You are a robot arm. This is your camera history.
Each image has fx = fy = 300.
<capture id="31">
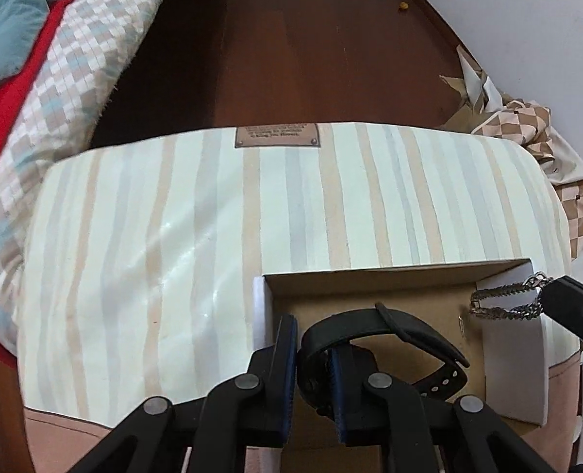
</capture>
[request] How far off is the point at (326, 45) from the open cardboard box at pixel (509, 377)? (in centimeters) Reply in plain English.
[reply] roughly 114.5 cm
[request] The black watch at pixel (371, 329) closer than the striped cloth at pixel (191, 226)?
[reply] Yes.
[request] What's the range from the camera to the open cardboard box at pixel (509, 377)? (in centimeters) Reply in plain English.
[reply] Depth: 15.4 cm.
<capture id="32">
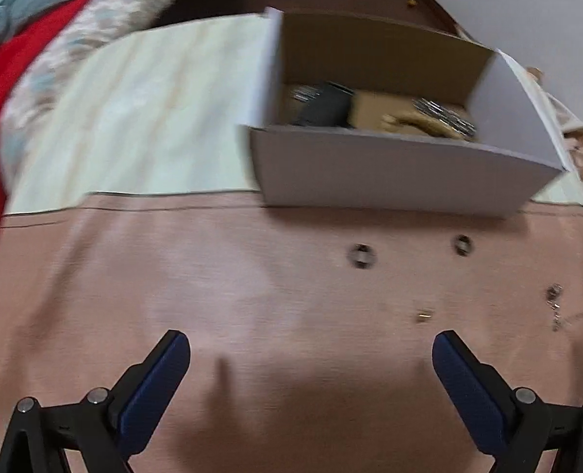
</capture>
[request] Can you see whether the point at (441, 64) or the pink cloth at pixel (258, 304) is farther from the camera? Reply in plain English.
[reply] The point at (441, 64) sits farther back.
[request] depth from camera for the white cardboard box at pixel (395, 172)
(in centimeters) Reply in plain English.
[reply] The depth is 13.8 cm.
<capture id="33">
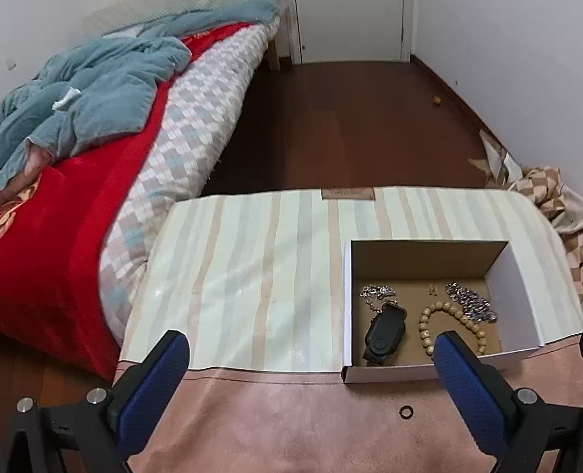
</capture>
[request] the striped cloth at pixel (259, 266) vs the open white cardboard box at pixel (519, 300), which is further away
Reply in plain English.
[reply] It would be the striped cloth.
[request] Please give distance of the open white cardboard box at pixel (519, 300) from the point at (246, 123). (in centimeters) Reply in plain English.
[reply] They're about 147.3 cm apart.
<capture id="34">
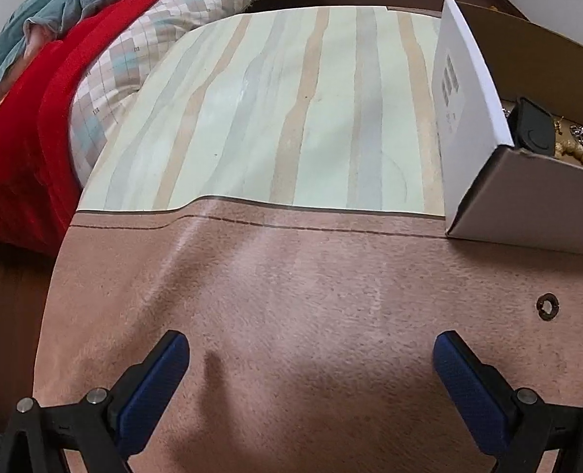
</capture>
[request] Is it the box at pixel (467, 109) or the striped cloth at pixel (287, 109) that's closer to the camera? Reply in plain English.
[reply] Pretty sure it's the box.
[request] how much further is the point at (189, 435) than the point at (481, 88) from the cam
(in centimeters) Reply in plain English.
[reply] Roughly 3.5 cm.
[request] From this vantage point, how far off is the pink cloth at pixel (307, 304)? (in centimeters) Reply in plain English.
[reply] Depth: 13.0 cm.
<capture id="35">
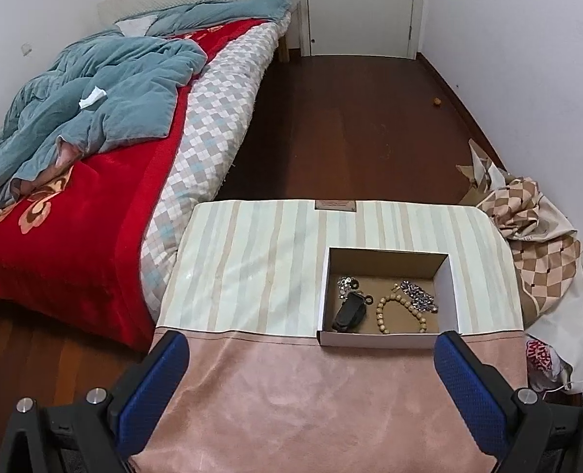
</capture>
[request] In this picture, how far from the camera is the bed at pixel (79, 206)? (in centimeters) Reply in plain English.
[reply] It's about 51.7 cm away.
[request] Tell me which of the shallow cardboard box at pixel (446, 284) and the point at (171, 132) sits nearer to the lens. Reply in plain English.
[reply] the shallow cardboard box at pixel (446, 284)
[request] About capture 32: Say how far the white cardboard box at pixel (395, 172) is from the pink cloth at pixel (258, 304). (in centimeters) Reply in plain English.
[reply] roughly 9.9 cm
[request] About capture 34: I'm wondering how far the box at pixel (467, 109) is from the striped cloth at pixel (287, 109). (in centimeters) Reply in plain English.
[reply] That's roughly 11.5 cm.
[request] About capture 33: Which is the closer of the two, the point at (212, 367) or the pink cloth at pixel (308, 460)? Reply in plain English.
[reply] The pink cloth at pixel (308, 460) is closer.
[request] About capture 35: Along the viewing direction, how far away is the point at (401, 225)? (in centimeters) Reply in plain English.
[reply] It's about 49.1 cm away.
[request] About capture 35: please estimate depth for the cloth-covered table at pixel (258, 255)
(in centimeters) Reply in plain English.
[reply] I'd say 47.8 cm.
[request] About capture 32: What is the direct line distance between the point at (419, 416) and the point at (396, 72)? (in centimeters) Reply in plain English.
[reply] Around 24.0 cm, point to point.
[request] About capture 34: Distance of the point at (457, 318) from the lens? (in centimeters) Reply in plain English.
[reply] Its depth is about 11.4 cm.
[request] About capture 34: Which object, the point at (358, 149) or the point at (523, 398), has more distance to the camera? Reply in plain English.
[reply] My answer is the point at (358, 149).
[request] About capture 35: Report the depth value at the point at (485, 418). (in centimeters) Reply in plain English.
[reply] Close to 6.2 cm.
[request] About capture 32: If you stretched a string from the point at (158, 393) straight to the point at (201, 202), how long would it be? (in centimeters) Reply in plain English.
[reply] About 12.4 cm, straight-line.
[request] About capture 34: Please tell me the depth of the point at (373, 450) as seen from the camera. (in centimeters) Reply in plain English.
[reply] It's about 9.9 cm away.
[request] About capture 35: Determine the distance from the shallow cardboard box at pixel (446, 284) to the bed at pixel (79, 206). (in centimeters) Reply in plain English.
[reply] approx 69.6 cm
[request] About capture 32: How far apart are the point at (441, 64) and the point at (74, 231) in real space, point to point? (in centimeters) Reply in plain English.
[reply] Close to 29.8 cm.
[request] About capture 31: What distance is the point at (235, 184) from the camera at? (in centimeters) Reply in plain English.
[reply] It's roughly 23.5 cm from the lens.
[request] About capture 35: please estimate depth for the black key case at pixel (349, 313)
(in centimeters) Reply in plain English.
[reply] It's about 35.6 cm away.
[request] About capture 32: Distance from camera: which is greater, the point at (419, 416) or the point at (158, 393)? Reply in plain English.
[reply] The point at (419, 416), I'd say.
